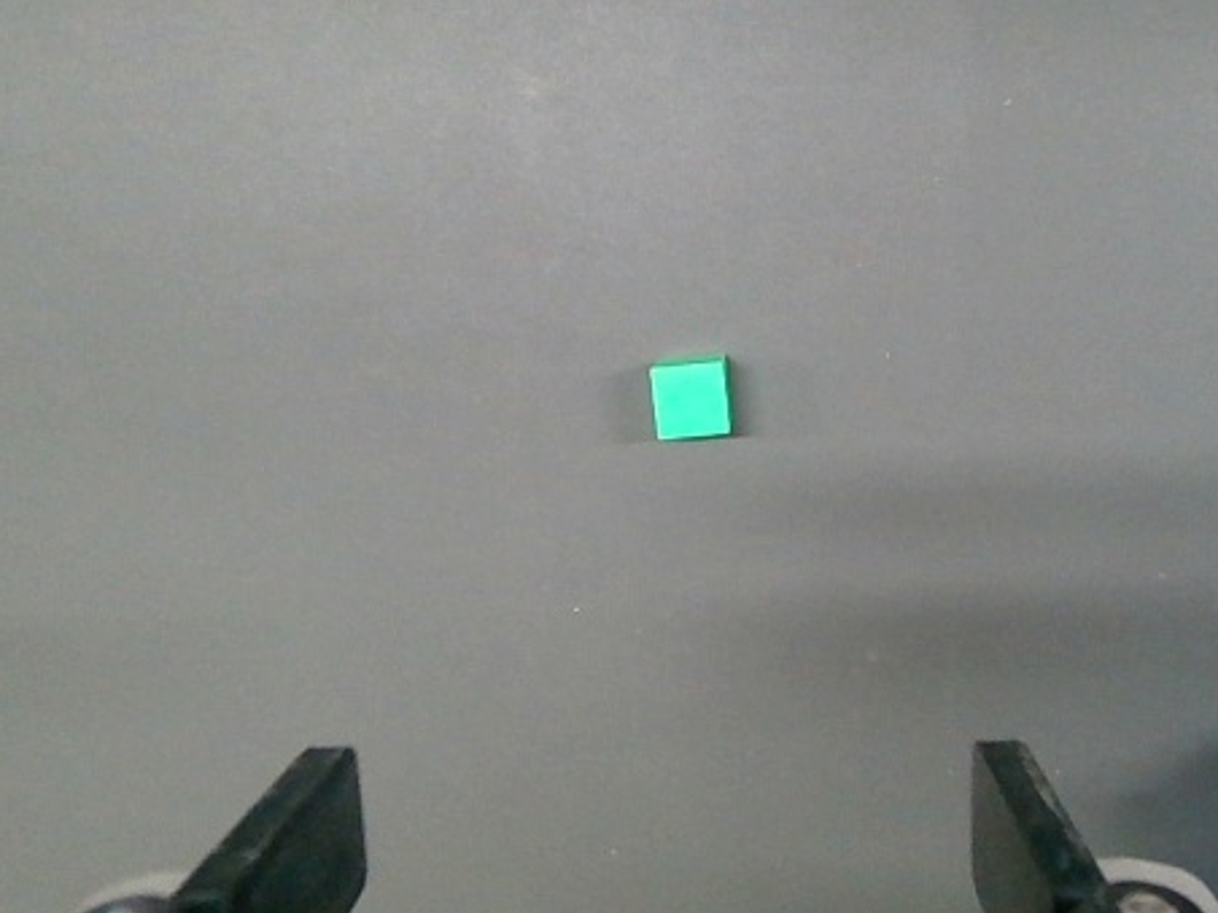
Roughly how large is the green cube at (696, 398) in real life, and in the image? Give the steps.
Real size ≈ 3.8 cm
Endpoints: (652, 403), (730, 395)
Apparent size = sqrt((730 - 652)^2 + (403 - 395)^2) = 78 px
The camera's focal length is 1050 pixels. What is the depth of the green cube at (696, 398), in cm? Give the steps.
Distance from the camera = focal length * real size / apparent size = 1050 * 3.8 / 78 = 51.2 cm
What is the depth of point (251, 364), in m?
0.534
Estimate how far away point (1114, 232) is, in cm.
51.2
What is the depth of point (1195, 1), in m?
0.493
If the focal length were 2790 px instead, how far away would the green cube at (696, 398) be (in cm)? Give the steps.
Distance from the camera = focal length * real size / apparent size = 2790 * 3.8 / 78 = 135.9 cm
